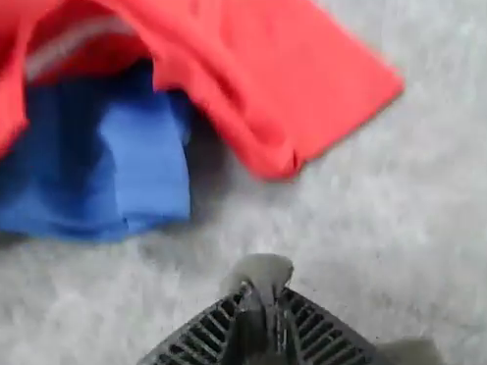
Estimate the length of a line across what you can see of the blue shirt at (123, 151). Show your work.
Actual span ≈ 6.8 cm
Opposite edges: (10, 151), (185, 151)
Apparent span = 185 - 10 = 175 px
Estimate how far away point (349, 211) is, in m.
0.21
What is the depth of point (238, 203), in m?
0.21
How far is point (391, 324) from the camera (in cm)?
19.4
